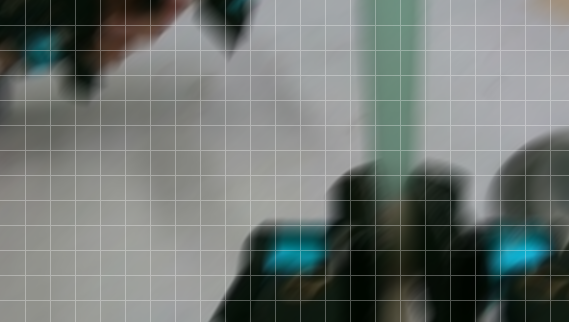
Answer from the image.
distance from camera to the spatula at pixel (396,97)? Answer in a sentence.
The range from the camera to the spatula at pixel (396,97) is 88 millimetres.
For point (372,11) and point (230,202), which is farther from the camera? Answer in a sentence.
Out of point (372,11) and point (230,202), the one further from the camera is point (230,202).
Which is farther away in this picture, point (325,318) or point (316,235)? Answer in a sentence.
Comparing how far point (325,318) and point (316,235) are from the camera, the farther is point (316,235).
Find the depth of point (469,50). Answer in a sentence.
Point (469,50) lies at roughly 413 millimetres from the camera.
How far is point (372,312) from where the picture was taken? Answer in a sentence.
Point (372,312) has a depth from the camera of 74 millimetres.
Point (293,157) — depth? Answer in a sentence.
Along the camera's viewing axis, point (293,157) is 339 millimetres out.
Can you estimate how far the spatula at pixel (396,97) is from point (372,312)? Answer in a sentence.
A string stretched from point (372,312) to the spatula at pixel (396,97) would measure 40 millimetres.
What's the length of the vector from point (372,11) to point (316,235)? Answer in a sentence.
The vector from point (372,11) to point (316,235) has a length of 41 millimetres.
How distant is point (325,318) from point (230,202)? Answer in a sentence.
Point (230,202) and point (325,318) sit about 258 millimetres from each other.
